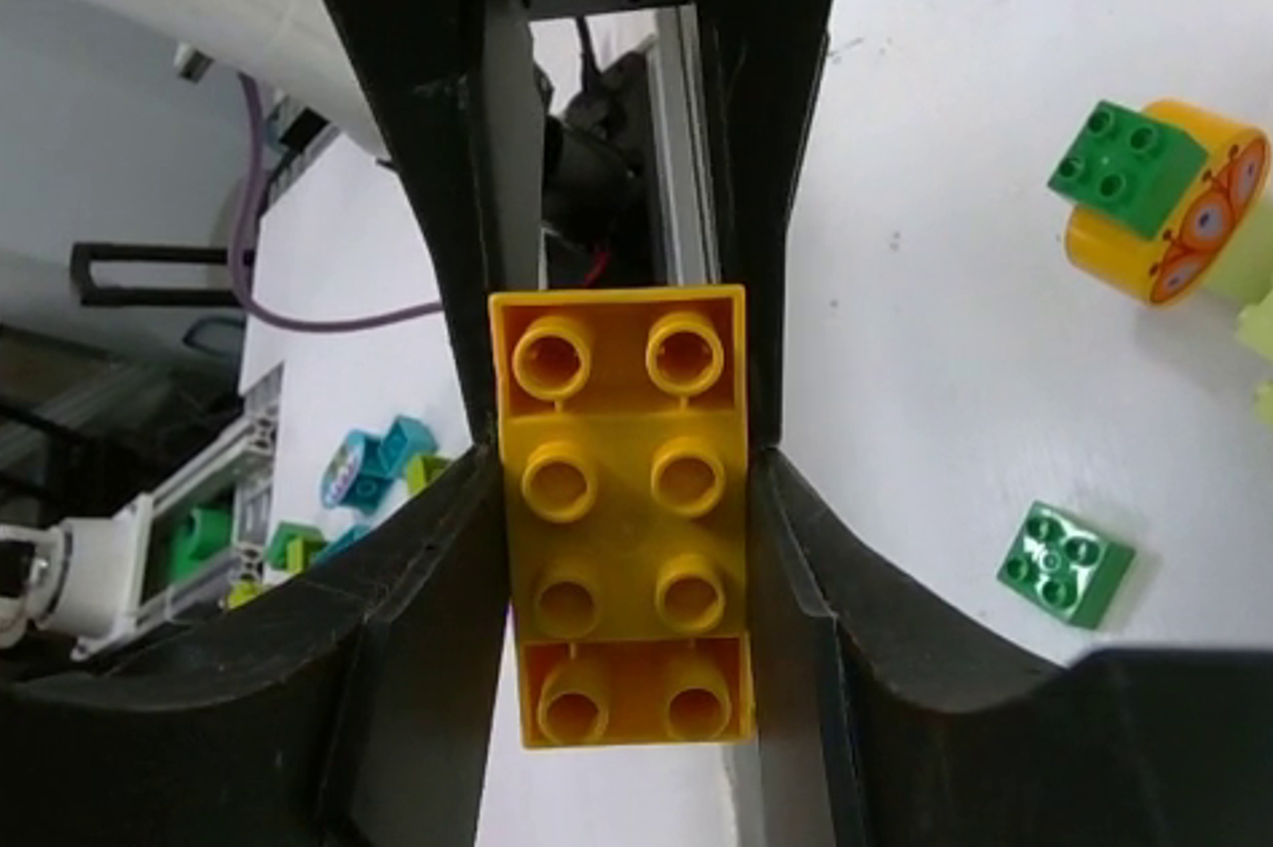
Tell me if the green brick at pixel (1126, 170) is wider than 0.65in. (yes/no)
yes
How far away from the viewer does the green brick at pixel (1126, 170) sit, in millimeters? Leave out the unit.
314
